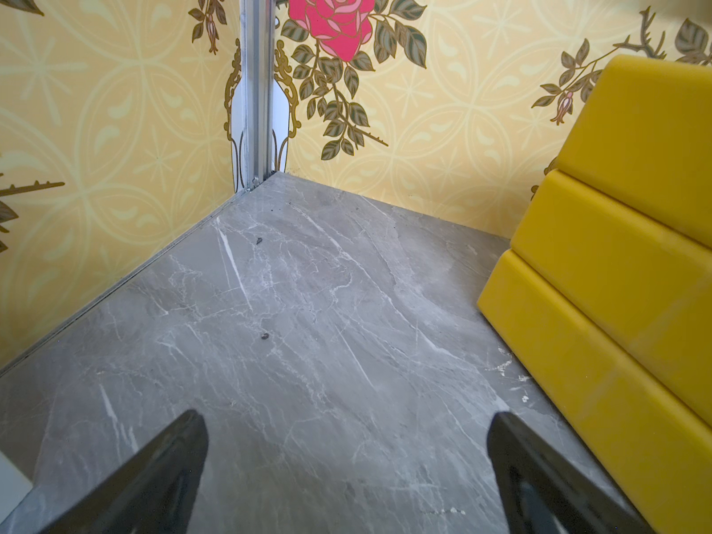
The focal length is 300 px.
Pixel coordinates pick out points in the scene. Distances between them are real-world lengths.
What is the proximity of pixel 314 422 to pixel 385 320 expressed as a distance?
11.9 centimetres

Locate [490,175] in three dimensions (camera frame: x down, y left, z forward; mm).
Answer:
(-137, -213, 483)

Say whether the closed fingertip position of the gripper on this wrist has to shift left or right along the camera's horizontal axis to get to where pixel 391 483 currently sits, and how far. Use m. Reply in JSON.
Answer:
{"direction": "right", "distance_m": 0.026}

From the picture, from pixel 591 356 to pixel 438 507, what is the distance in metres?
0.152

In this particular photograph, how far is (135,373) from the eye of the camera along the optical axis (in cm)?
20.9

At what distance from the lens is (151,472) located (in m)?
0.074

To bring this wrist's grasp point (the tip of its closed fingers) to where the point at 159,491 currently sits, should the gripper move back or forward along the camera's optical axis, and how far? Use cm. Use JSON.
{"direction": "back", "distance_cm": 1.8}

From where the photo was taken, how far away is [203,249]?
32.4 cm

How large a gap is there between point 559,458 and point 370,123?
0.480m

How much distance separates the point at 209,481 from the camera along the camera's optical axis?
0.173 metres

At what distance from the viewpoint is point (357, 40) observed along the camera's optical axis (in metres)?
0.424

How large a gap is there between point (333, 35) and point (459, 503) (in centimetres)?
52.1

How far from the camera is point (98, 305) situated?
0.798 feet

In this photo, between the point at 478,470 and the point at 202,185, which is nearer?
the point at 478,470

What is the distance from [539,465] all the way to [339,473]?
0.150 meters

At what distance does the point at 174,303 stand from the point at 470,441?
0.266 metres

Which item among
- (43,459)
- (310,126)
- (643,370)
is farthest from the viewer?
(310,126)

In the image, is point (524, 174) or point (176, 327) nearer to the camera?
point (176, 327)

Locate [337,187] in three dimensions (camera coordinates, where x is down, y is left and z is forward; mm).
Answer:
(-139, 36, 548)

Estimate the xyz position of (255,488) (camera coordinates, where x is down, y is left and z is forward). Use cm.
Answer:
(12.2, 6.0, 17.5)

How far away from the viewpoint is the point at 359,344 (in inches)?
10.65

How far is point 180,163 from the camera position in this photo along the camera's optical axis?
365mm

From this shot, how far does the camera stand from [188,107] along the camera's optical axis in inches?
13.93

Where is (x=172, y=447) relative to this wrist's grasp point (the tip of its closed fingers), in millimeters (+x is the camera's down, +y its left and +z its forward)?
(0, 48, -13)

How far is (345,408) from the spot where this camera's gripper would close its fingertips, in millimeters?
136

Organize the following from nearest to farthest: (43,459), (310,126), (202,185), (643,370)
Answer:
1. (43,459)
2. (643,370)
3. (202,185)
4. (310,126)
